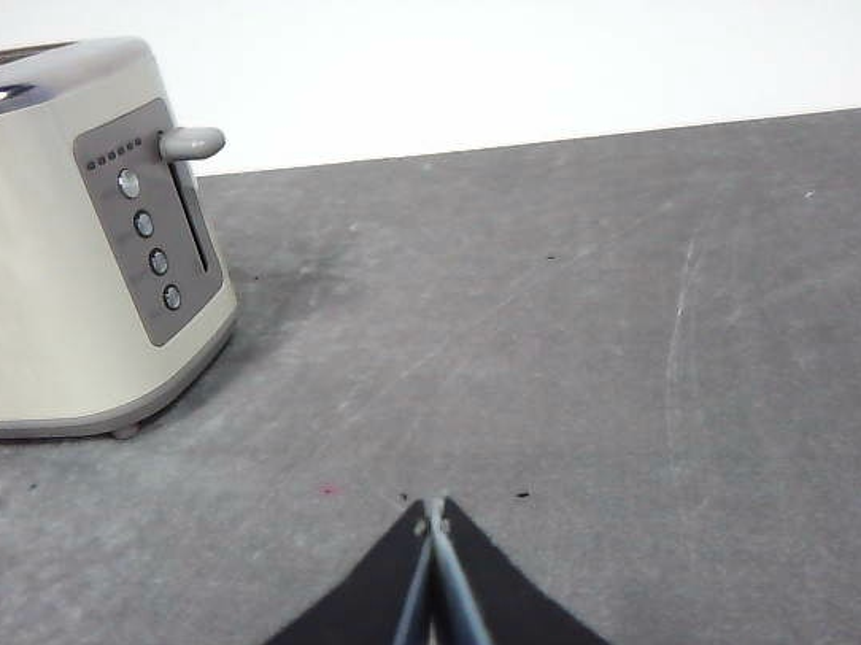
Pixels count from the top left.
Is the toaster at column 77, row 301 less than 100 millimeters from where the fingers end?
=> no
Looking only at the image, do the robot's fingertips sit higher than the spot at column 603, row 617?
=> yes
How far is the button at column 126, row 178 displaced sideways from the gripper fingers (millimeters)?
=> left 149 millimeters
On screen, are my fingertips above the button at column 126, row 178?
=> no
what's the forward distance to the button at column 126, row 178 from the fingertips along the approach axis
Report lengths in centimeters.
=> around 25.7 centimeters
